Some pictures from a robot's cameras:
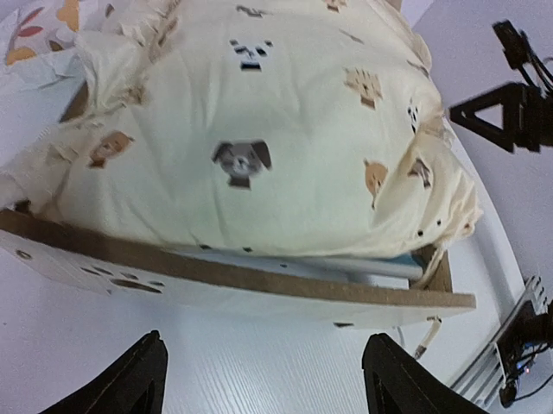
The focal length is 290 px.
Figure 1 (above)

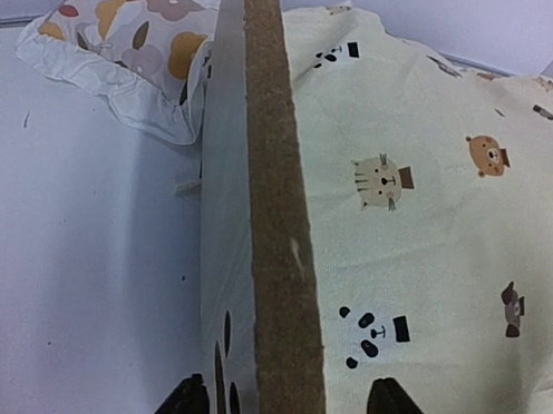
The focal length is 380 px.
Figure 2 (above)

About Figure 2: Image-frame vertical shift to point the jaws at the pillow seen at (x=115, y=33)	up
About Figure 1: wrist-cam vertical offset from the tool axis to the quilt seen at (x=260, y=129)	5.7 centimetres up
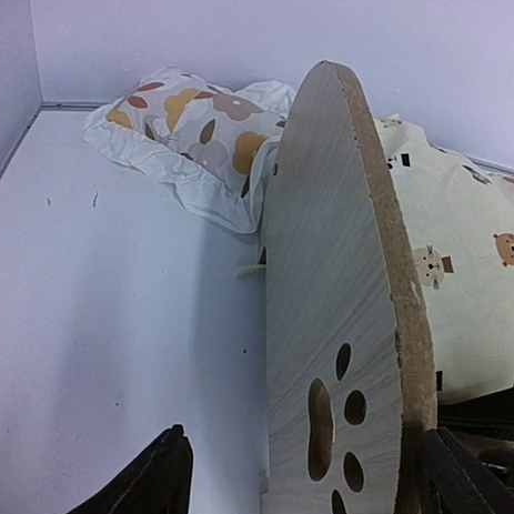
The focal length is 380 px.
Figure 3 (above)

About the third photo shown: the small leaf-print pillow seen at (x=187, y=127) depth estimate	43.6 centimetres
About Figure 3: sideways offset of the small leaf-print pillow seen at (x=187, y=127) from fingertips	15.3 centimetres left
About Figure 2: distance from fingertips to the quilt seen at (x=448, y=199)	15.0 centimetres
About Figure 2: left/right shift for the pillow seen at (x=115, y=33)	20.0 centimetres left
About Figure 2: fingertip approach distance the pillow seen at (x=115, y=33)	35.2 centimetres
